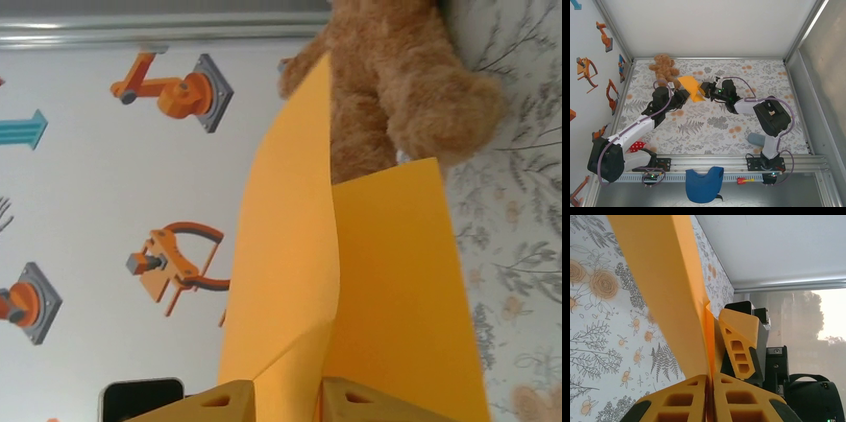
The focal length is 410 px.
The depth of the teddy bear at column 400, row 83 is 27.0 cm.
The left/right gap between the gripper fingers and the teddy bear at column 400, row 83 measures 7.5 cm right.
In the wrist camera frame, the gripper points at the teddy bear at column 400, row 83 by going up.
